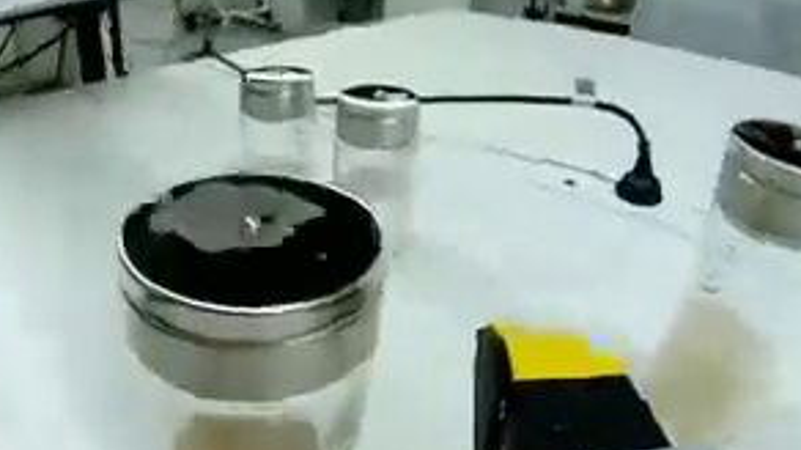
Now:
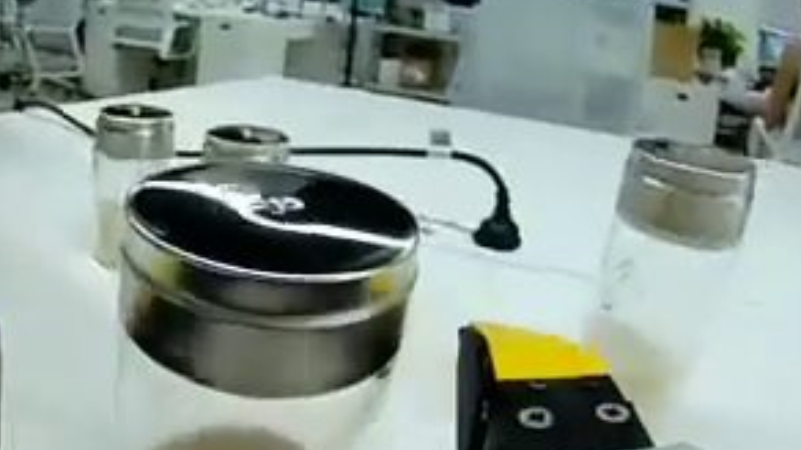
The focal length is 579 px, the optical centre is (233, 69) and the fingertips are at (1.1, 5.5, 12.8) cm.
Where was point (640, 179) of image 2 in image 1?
[736, 173]
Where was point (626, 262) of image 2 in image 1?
[729, 247]
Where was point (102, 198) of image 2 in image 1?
[249, 155]
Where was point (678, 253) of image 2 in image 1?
[773, 250]
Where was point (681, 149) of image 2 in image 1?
[794, 134]
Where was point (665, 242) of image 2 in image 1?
[759, 239]
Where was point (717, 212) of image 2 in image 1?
out of view
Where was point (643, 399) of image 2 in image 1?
[721, 387]
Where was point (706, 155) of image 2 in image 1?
out of view
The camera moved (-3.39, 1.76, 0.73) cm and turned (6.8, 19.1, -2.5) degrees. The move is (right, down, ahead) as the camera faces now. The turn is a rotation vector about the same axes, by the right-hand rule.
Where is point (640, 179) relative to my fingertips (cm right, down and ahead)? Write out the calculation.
In image 1: (736, 173)
Lens distortion: too large to triangulate
Depth ≈ 16.0 cm
Right of the camera ≈ 14.0 cm
Down from the camera ≈ 3.8 cm
Offset = (right, down, depth) - fingertips = (14.0, 3.8, 16.0) - (1.1, 5.5, 12.8) = (12.9, -1.7, 3.2) cm
Between the fingers? no
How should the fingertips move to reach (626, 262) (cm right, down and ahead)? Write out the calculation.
In image 1: (729, 247)
Lens distortion: too large to triangulate
Depth ≈ 16.1 cm
Right of the camera ≈ 13.9 cm
Down from the camera ≈ 6.8 cm
Offset = (right, down, depth) - fingertips = (13.9, 6.8, 16.1) - (1.1, 5.5, 12.8) = (12.8, 1.3, 3.3) cm
Between the fingers? no
